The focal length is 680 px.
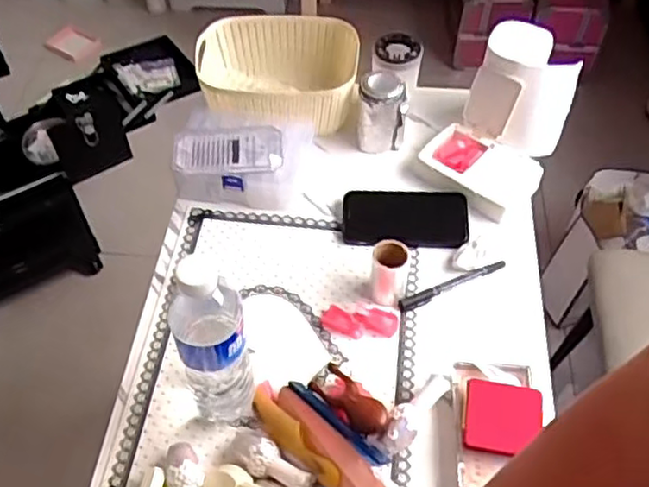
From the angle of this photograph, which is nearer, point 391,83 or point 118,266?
point 391,83

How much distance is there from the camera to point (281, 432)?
24.97 inches

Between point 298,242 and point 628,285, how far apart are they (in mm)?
748

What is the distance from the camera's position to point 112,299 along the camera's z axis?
1.714m

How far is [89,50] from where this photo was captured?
213.7 centimetres

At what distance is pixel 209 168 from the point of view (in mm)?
807

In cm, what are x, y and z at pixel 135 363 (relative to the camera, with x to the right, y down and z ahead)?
(-20.2, 12.8, 71.3)

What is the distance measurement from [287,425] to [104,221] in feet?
3.620

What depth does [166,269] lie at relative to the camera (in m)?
0.795

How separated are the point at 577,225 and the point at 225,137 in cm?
93.2

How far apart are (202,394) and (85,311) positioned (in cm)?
114.6

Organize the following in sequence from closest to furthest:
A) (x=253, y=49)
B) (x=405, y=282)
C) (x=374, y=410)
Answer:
1. (x=374, y=410)
2. (x=405, y=282)
3. (x=253, y=49)

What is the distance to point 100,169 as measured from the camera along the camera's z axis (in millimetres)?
1472

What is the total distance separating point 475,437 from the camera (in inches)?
24.76

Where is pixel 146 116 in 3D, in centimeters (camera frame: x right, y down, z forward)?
(-38.9, -27.7, 148.1)

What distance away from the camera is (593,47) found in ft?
6.733

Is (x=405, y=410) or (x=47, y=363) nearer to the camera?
(x=405, y=410)

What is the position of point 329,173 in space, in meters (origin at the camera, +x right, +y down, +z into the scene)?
(0.006, -0.090, 0.877)

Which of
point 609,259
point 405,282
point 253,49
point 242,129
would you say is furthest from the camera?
point 609,259

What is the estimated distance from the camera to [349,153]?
90.6 cm

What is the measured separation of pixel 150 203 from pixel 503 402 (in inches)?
45.18

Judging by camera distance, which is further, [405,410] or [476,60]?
[476,60]

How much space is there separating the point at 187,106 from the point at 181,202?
69.2cm
